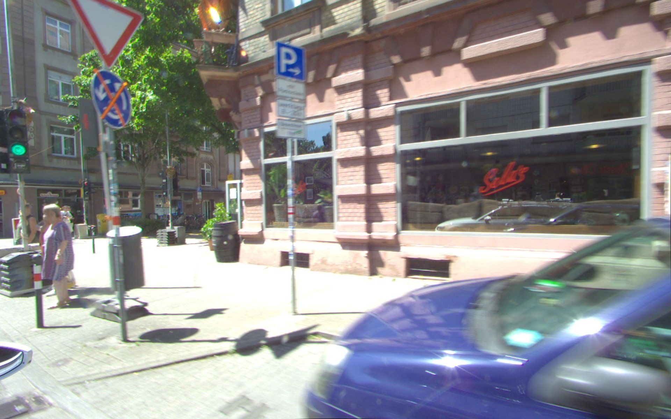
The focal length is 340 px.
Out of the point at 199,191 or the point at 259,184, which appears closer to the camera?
the point at 259,184

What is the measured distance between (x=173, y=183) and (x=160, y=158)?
37.6ft

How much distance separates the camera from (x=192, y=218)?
2986cm

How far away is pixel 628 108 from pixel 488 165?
6004mm

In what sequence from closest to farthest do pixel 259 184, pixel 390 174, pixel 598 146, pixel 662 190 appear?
pixel 662 190, pixel 390 174, pixel 259 184, pixel 598 146

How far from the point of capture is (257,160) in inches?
318

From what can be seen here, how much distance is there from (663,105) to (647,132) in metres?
0.36

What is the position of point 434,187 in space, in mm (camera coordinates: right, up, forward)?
(3196, 890, 11082)

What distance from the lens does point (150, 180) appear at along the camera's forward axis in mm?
28765

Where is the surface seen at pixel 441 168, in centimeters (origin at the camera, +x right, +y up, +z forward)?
(351, 150, 1137)

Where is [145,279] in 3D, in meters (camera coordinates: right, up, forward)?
(-3.88, -1.24, 6.97)

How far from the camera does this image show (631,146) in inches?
181

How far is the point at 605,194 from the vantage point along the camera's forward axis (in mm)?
6981

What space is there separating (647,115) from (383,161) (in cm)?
376

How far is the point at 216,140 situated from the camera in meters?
18.2

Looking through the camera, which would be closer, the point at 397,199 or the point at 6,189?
the point at 397,199

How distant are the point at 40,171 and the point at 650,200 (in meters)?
29.9

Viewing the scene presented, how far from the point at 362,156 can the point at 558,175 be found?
5385 millimetres

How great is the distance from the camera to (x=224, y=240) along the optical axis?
8.57m

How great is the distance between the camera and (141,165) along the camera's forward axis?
2298cm

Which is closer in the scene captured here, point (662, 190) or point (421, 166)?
point (662, 190)

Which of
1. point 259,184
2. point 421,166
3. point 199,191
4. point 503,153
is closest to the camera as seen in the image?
point 259,184

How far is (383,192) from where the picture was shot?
6473 mm
